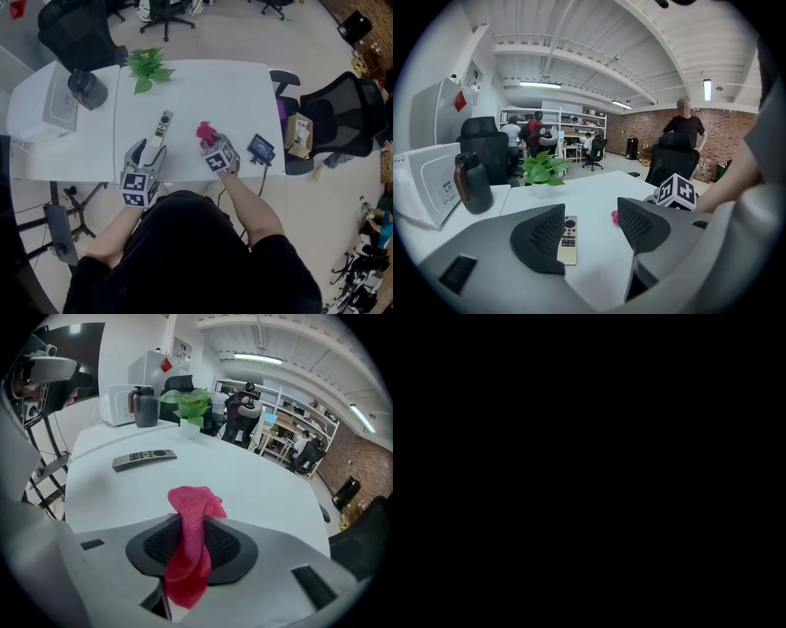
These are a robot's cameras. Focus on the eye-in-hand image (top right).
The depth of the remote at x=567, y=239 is 20.1 cm.
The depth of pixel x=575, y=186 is 51.2 cm.
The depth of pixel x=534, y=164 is 36.6 cm.
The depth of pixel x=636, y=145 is 428.0 cm.
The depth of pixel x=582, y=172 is 257.6 cm.
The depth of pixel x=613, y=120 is 525.7 cm.
